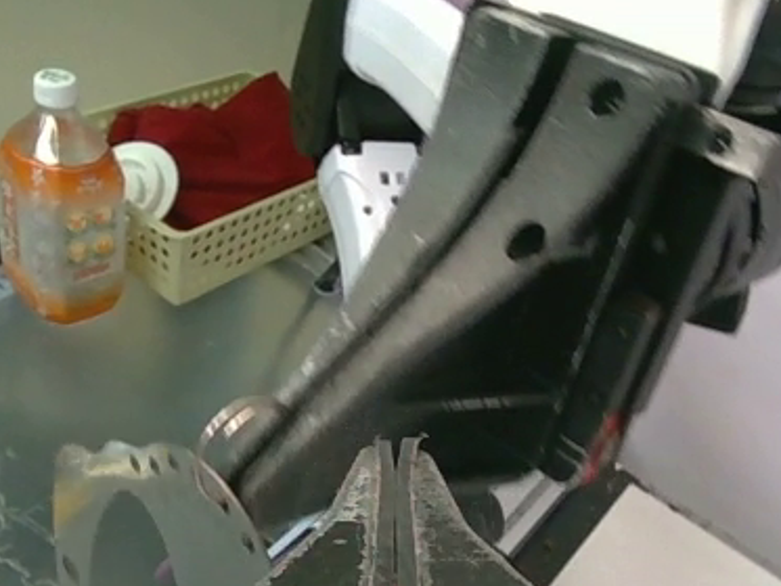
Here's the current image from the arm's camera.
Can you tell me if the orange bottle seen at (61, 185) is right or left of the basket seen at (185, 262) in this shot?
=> left
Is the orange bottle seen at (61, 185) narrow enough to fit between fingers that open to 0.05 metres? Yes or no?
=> no
